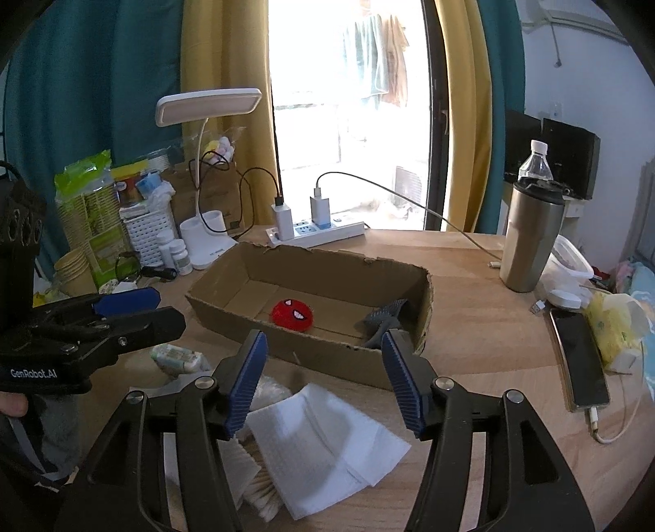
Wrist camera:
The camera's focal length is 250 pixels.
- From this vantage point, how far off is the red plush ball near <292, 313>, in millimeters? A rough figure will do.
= 282
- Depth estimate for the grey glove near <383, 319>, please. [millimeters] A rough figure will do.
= 261
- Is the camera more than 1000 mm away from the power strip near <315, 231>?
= no
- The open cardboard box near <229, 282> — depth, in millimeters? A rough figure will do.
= 342
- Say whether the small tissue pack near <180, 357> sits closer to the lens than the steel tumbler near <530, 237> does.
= yes
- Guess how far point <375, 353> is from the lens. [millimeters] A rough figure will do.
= 182
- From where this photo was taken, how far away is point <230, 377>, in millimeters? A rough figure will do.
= 82
